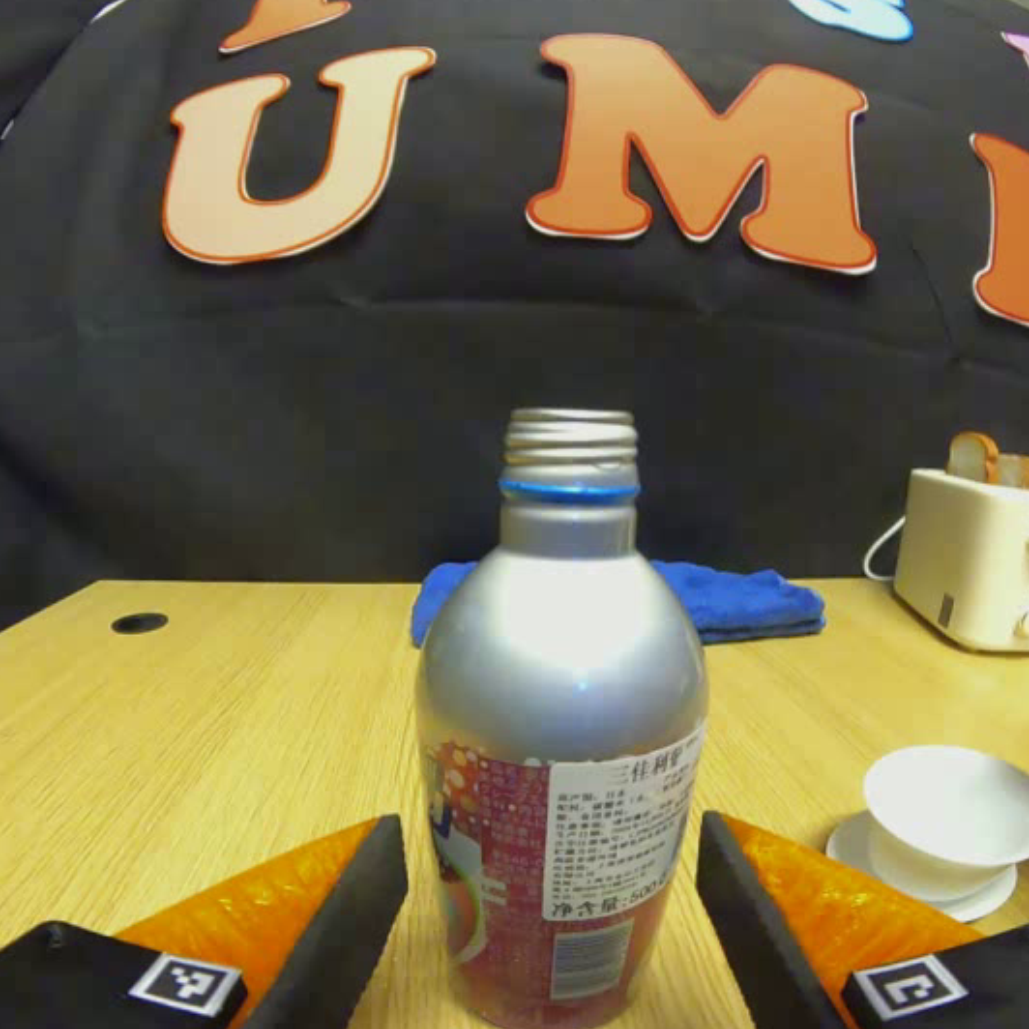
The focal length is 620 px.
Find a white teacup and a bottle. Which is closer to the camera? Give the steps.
White teacup: pixel (933, 865), depth ~ 15.3 cm
Bottle: pixel (563, 652), depth ~ 11.1 cm
Depths: 11.1 < 15.3
Closer to the camera: bottle
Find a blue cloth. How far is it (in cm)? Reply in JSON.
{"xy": [743, 604], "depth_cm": 51.1}
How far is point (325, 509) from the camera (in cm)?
59.9
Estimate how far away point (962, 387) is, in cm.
58.0
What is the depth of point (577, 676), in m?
0.109
